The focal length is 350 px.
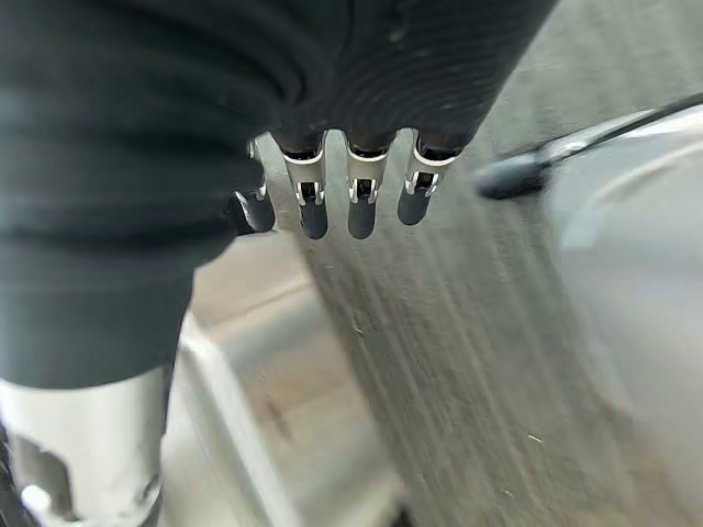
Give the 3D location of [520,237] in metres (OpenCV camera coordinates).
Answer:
(0.303, -0.070, 0.565)

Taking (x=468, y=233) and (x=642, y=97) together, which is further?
(x=468, y=233)

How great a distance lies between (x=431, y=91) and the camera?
0.076 metres

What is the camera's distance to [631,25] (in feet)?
1.426

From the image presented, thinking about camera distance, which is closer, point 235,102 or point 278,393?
point 235,102

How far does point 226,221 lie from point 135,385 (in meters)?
0.033

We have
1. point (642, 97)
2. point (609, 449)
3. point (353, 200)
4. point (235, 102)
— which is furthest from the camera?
point (609, 449)

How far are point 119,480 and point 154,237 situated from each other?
0.044m

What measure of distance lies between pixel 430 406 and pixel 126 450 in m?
0.772

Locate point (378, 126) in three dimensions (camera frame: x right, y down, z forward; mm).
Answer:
(11, -39, 88)

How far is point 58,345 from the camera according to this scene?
51 millimetres

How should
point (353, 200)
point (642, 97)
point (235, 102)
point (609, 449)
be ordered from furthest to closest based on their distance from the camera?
point (609, 449) → point (642, 97) → point (353, 200) → point (235, 102)

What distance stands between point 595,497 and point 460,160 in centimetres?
64.2

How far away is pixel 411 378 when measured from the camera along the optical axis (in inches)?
29.86

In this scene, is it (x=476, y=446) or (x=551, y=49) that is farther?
(x=476, y=446)

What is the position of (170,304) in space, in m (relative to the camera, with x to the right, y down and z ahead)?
(-0.029, 0.004, 0.061)

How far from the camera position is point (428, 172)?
14.5 cm

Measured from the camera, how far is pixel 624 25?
43.8 centimetres

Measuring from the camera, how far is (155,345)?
6.1cm

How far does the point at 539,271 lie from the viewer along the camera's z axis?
1.845 ft

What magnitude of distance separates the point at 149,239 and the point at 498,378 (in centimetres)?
71.2

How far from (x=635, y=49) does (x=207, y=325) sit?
725 millimetres

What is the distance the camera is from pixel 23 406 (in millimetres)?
53
